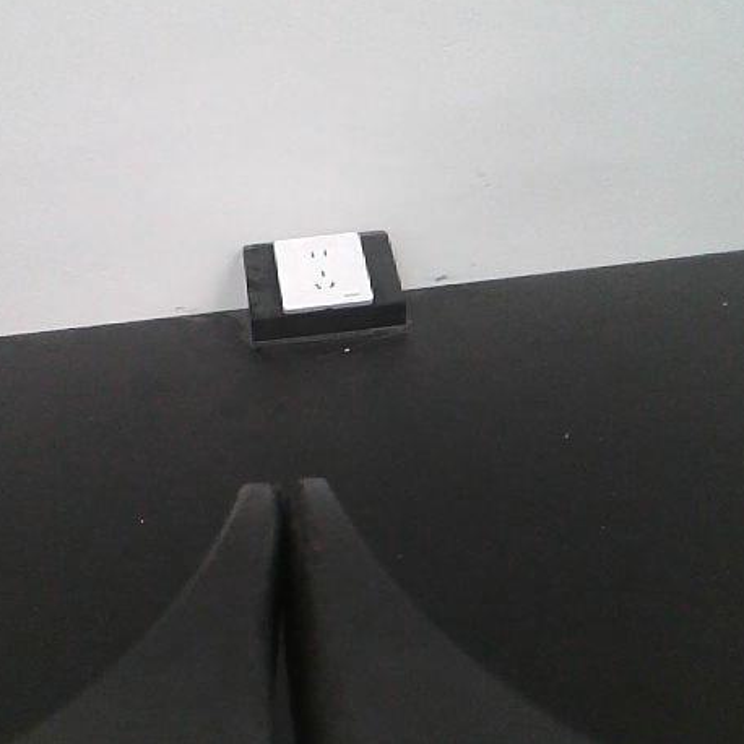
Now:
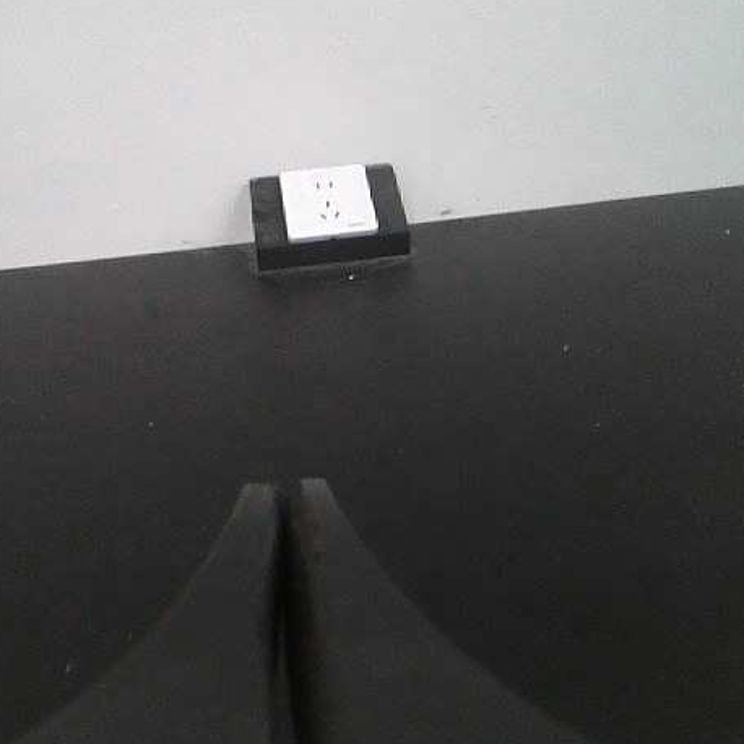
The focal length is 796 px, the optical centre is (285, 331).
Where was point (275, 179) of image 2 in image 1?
[269, 247]
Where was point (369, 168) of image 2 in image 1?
[364, 235]
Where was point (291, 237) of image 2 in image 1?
[286, 308]
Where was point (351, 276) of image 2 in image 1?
[347, 348]
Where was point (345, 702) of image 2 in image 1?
on the gripper
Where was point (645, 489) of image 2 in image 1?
[653, 600]
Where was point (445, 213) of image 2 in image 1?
[441, 279]
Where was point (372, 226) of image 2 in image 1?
[368, 297]
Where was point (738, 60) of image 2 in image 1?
[734, 127]
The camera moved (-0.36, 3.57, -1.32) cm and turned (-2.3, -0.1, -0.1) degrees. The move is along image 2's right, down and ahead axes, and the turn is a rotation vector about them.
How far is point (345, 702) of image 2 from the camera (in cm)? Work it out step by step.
Match in image 1: it moves with the camera, so can't triangulate
Depth ≈ 6.4 cm
